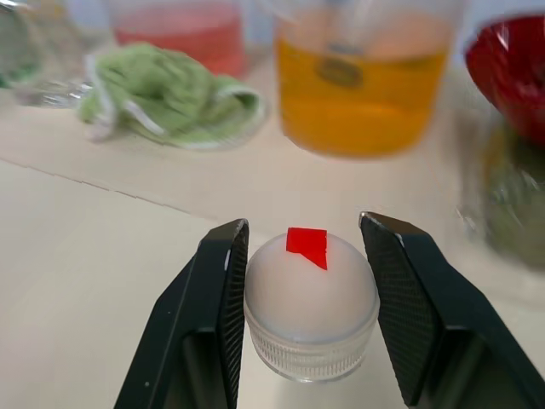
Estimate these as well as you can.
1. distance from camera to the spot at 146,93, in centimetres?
34.8
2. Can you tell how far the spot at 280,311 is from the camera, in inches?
3.0
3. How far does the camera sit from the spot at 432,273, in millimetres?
63
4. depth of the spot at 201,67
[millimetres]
372
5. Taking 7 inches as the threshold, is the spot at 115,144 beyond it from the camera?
yes
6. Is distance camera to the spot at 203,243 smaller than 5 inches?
yes
